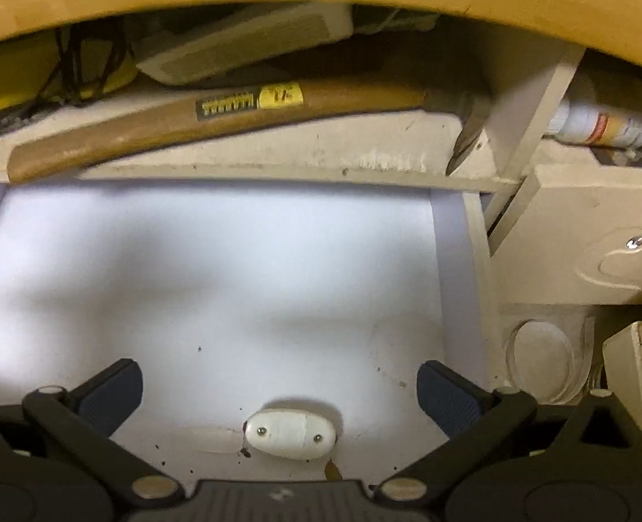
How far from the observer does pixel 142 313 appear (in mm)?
292

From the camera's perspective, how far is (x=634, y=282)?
309 millimetres

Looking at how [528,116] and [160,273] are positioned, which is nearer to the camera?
[528,116]

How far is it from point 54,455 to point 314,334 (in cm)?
23.4

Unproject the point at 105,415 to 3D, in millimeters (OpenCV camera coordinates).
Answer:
(-55, 41, 95)

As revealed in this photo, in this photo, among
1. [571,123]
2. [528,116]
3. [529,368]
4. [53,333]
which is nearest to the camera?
[528,116]

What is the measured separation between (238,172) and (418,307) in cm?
15.9

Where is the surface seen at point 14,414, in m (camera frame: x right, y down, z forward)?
(-0.063, 0.033, 0.068)

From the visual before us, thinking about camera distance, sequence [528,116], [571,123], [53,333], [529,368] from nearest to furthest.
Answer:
1. [528,116]
2. [571,123]
3. [53,333]
4. [529,368]

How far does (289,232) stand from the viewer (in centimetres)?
32.8

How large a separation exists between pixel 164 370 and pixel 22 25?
0.23 m

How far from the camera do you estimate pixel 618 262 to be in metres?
0.28

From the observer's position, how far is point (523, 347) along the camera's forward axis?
39.3 cm

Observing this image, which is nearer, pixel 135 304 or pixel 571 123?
pixel 571 123

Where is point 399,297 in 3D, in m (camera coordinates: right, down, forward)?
(0.058, 0.026, 0.307)

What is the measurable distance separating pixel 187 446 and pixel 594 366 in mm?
401

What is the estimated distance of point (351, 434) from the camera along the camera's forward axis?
26.2 cm

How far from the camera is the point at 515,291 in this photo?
326mm

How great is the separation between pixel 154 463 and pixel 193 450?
0.03 metres

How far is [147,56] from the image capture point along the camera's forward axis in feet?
0.83

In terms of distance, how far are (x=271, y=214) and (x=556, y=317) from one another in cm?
32.3

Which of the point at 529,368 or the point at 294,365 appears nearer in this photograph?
the point at 294,365

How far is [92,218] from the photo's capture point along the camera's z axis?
326 millimetres
